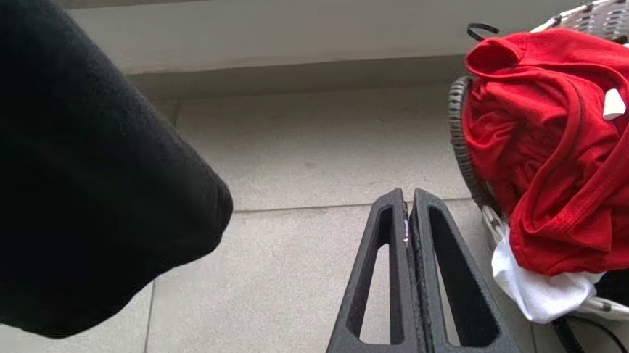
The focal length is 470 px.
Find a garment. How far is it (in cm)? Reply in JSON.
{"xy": [568, 153], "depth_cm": 36.9}
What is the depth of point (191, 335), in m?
0.749
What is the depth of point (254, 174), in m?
0.846
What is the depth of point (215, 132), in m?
0.879
